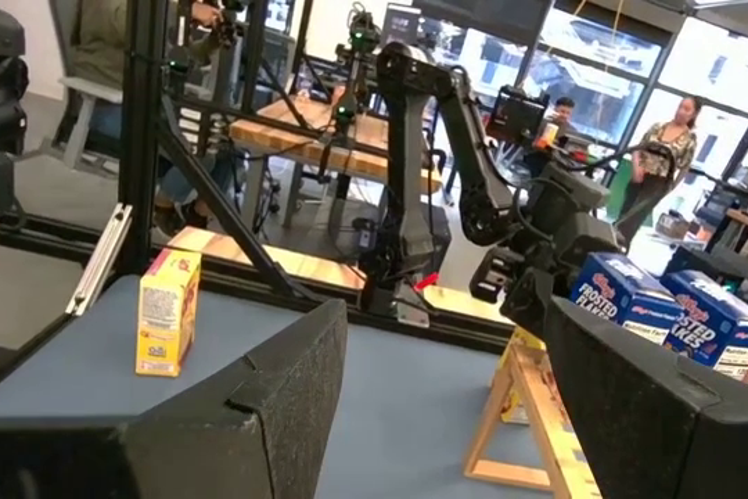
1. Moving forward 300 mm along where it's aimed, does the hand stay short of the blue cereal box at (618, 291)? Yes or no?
no
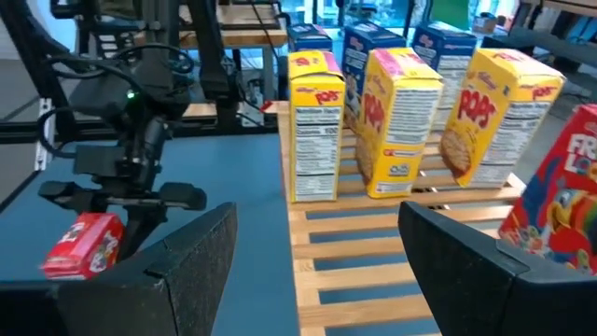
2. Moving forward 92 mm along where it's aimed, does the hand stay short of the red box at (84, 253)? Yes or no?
yes
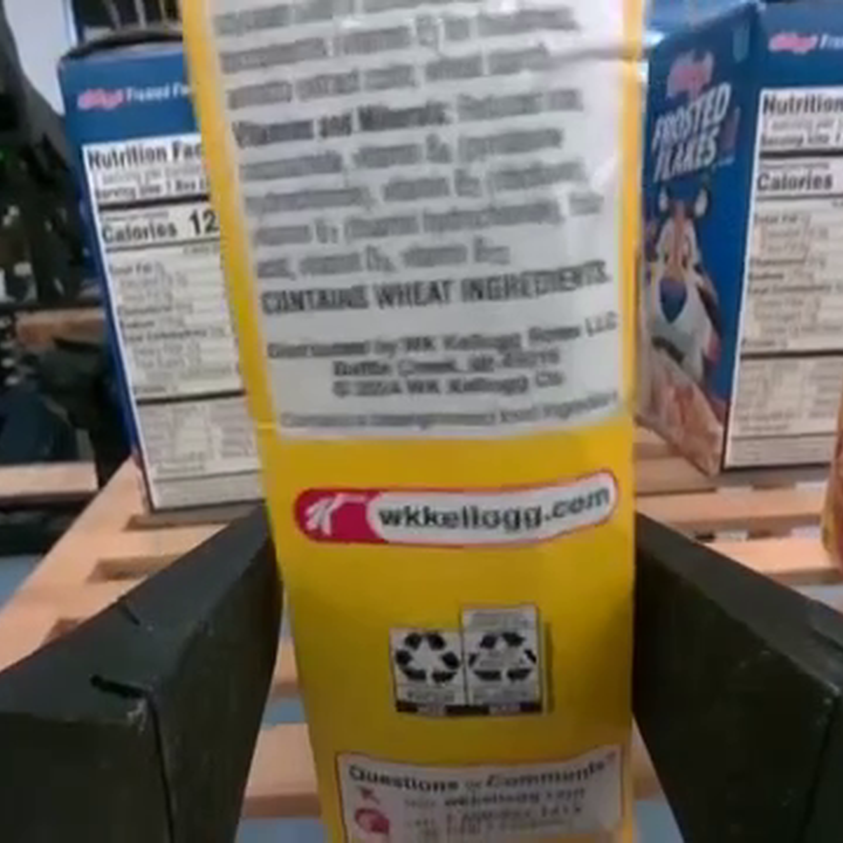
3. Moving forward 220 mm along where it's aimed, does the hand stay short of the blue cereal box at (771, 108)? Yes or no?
no
